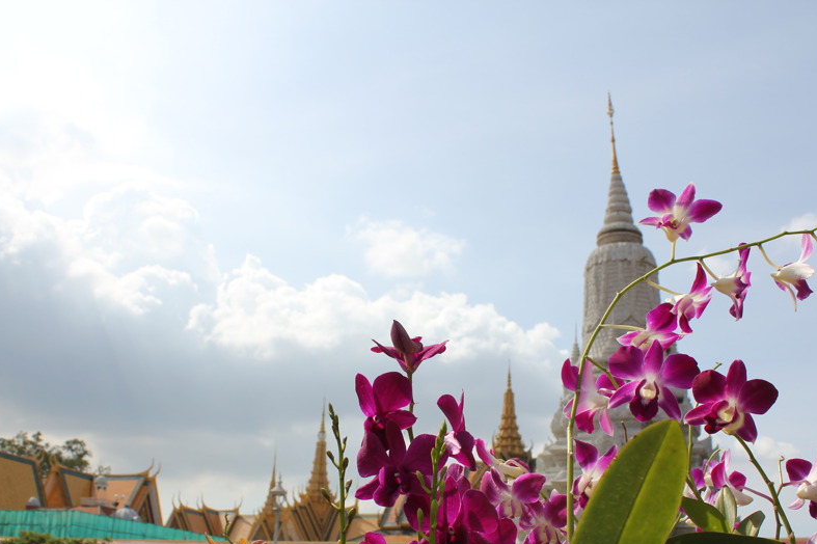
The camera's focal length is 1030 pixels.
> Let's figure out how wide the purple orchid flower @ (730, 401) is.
Looks like 5.3 centimetres.
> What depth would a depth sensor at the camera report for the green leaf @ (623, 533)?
Roughly 55.8 centimetres from the viewpoint.
